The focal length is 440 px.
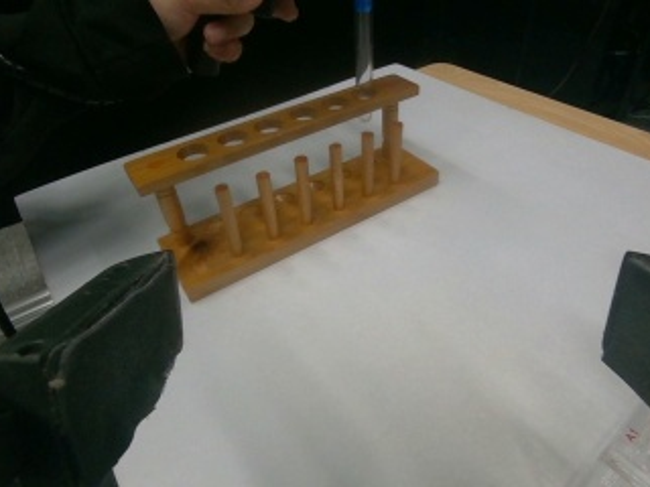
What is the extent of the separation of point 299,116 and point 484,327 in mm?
212

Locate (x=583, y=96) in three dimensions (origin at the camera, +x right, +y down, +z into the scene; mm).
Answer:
(887, -504, 1459)

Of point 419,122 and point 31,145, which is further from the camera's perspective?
point 419,122

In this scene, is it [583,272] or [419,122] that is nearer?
[583,272]

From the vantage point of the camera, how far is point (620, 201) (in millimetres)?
367

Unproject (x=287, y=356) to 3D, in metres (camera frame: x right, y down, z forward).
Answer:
(-0.023, 0.071, 0.279)

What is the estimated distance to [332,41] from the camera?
126.5 cm

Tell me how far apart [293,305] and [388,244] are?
0.093m

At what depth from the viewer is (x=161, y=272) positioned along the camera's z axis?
0.082m

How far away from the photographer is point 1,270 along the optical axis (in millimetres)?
1336

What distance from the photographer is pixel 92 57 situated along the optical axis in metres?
0.300

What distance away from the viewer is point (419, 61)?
1.562m

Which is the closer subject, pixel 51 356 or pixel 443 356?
pixel 51 356

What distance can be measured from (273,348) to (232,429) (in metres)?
0.055

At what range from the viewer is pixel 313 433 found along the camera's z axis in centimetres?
24.1

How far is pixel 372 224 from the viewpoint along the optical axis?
0.371 m

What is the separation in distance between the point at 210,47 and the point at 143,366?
303mm

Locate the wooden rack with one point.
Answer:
(287,183)
